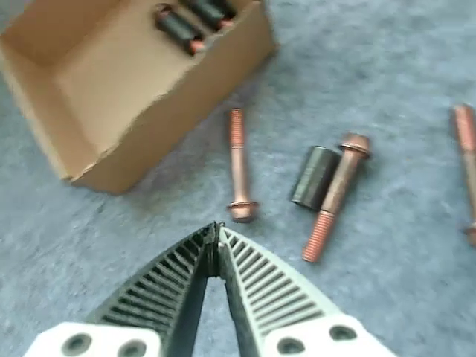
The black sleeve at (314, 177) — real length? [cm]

About 3.4 centimeters, I think.

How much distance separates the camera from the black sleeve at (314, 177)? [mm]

Estimated at 183 millimeters.

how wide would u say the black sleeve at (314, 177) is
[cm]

Probably around 1.7 centimeters.

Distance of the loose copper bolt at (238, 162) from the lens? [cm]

Around 20.4 centimeters.

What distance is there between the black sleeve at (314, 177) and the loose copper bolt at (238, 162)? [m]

I get 0.048 meters.

